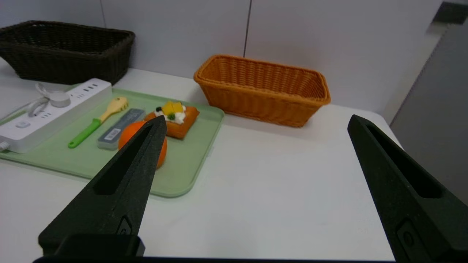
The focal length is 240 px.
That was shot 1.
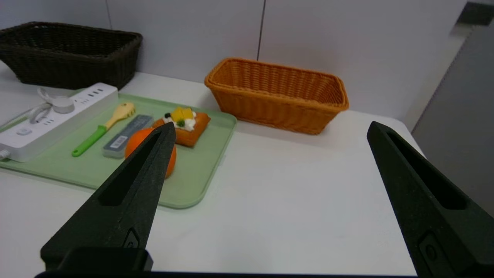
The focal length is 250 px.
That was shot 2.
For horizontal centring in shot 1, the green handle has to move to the right.
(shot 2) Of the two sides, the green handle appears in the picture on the left.
